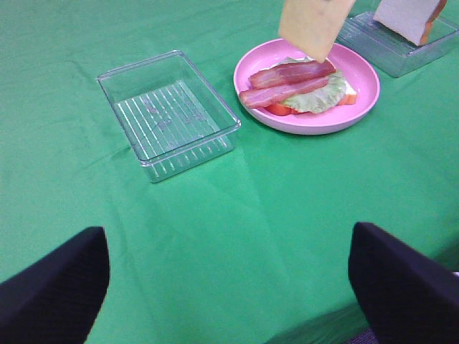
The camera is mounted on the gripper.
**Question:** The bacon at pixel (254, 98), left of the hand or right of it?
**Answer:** For the bacon at pixel (254, 98), it's right.

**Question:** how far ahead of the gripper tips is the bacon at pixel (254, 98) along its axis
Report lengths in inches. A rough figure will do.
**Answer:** I'd say 15 in.

